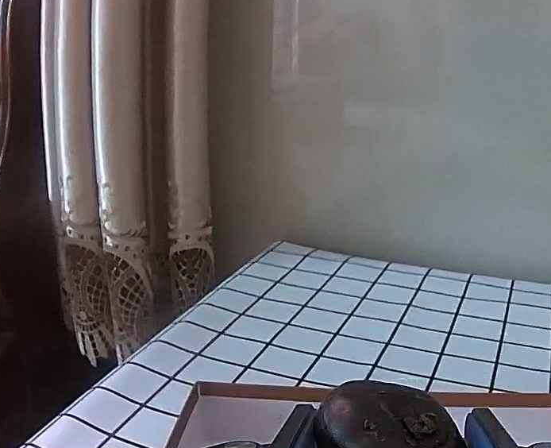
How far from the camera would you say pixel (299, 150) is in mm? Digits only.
708
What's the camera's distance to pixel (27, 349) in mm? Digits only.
750
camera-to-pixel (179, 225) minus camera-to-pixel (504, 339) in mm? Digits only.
219
